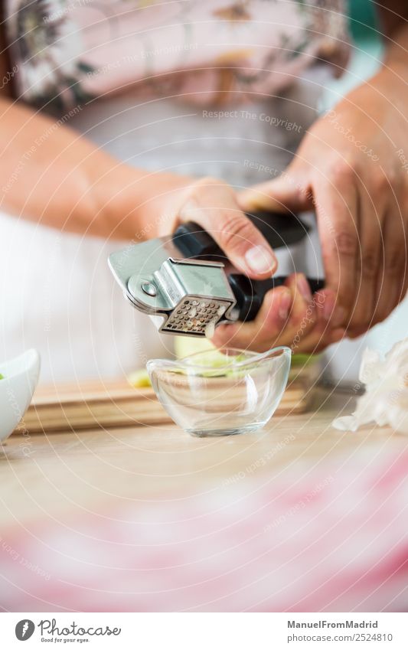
the perforated press plate at (x=195, y=316) aperture needed: 2.5 cm.
the small clear glass bowl at (x=222, y=390) actual length: 7.8 cm.
the perforated press plate at (x=195, y=316) end-to-end length: 4.4 cm.
